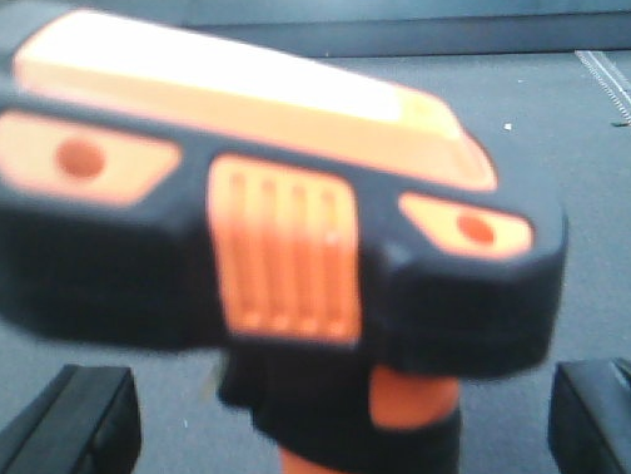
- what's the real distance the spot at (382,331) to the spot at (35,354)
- 27.2 centimeters
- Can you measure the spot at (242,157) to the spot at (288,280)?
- 1.9 centimeters
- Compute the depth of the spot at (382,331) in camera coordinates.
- 9.6 centimeters
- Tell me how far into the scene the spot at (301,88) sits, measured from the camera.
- 10.5 centimeters
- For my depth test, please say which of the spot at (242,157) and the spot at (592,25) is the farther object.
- the spot at (592,25)
